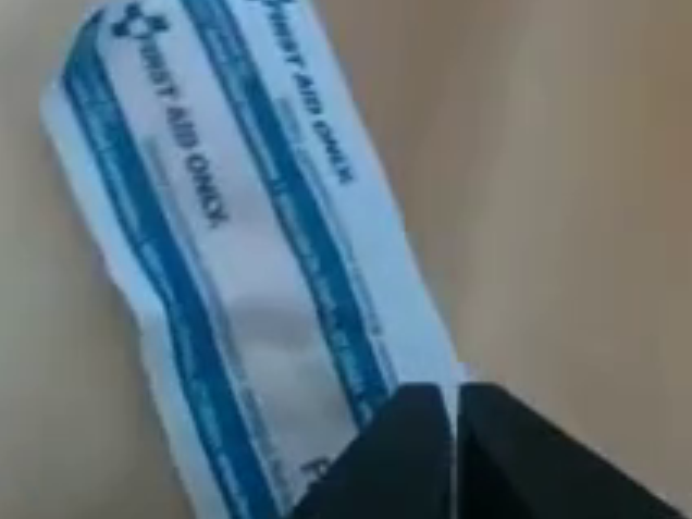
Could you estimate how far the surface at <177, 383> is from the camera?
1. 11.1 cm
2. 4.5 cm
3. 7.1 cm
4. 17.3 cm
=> 1.
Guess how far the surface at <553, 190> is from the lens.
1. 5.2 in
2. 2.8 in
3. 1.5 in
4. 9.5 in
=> 1.
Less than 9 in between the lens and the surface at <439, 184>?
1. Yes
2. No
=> 1.
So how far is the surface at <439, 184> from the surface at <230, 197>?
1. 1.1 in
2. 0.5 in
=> 1.
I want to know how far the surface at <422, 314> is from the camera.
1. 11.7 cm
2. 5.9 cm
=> 1.
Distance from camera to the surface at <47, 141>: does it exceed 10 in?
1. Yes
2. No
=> 2.
